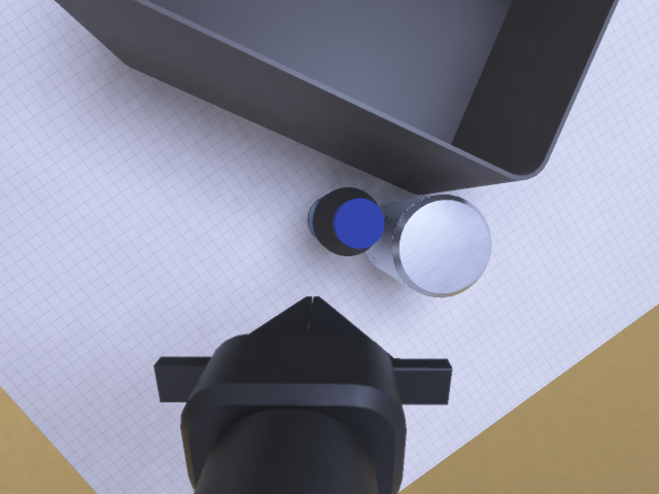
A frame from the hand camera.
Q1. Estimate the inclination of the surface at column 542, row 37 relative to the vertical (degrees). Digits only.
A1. 0

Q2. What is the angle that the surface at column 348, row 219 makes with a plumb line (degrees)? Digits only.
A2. 90

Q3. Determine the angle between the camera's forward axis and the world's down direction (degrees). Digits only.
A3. 8

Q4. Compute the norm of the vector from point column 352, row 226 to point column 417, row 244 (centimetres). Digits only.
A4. 6.0

